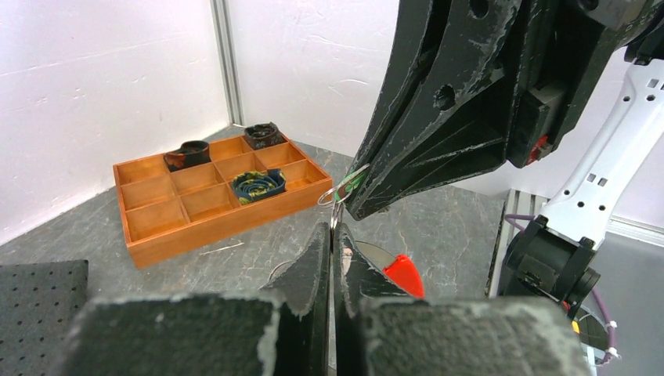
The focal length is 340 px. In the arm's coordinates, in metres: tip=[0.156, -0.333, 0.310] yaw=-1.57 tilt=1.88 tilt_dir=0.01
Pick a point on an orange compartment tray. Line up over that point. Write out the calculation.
Orange compartment tray: at (205, 222)
Going straight down, the gripper lands: below the image
Gap right in the image: about -0.198 m
Gap up in the image: about 0.300 m
Image right, in the arm's axes = (cos(yaw), sin(yaw)) = (cos(-1.57), sin(-1.57)) = (0.001, -1.000)
Image up, in the arm's axes = (-sin(yaw), cos(yaw)) = (1.000, 0.001)
Move = gap right * image right + gap up * image up = -0.198 * (0.001, -1.000) + 0.300 * (1.000, 0.001) = (0.300, 0.198) m
Goal = tip + move = (0.156, -0.333) + (0.300, 0.198) = (0.456, -0.135) m
Distance to move = sqrt(0.300^2 + 0.198^2) = 0.359 m
Lined up already (within 0.02 m)? 0.359 >= 0.02, so no
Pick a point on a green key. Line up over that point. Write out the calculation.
Green key: at (355, 179)
Going straight down, the gripper lands: below the image
Gap right in the image: about 0.010 m
Gap up in the image: about 0.023 m
Image right, in the arm's axes = (cos(yaw), sin(yaw)) = (cos(-1.57), sin(-1.57)) = (0.001, -1.000)
Image up, in the arm's axes = (-sin(yaw), cos(yaw)) = (1.000, 0.001)
Move = gap right * image right + gap up * image up = 0.010 * (0.001, -1.000) + 0.023 * (1.000, 0.001) = (0.023, -0.010) m
Goal = tip + move = (0.156, -0.333) + (0.023, -0.010) = (0.179, -0.343) m
Distance to move = sqrt(0.023^2 + (-0.010)^2) = 0.025 m
Lined up already (within 0.02 m)? 0.025 >= 0.02, so no
